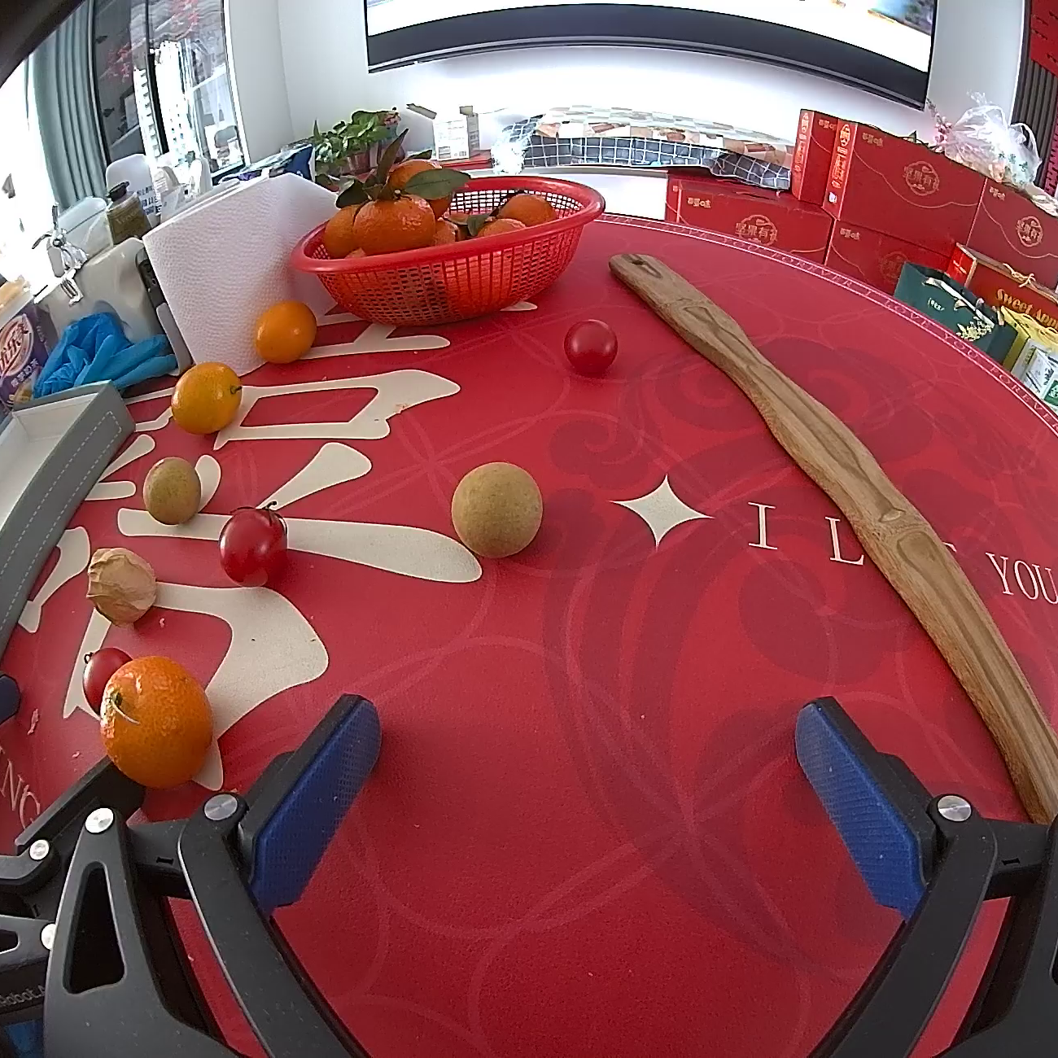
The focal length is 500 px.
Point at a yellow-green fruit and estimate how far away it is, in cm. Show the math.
Pixel: (498, 497)
Endpoints: (497, 462), (497, 557)
Size in pixels = 557 - 462 = 95 px
Actual size ≈ 2.5 cm
Depth = focal length · actual size / size in pixels = 500 · 2.5 / 95 = 13.2 cm
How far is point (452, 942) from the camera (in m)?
0.08
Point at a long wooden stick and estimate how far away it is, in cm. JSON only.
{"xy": [900, 541], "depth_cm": 13.5}
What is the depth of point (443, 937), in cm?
8.2
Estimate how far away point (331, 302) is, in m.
0.24
